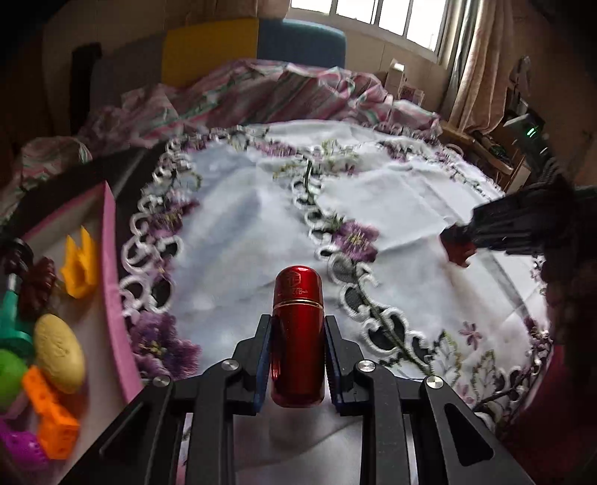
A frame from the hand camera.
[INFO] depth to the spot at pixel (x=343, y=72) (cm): 53
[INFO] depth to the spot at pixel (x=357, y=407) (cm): 6
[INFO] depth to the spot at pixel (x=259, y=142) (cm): 34
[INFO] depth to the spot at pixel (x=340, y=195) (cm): 27
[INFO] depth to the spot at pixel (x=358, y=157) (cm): 32
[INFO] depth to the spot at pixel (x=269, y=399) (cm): 11
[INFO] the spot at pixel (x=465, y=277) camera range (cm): 21
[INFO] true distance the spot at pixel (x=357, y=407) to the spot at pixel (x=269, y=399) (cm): 7
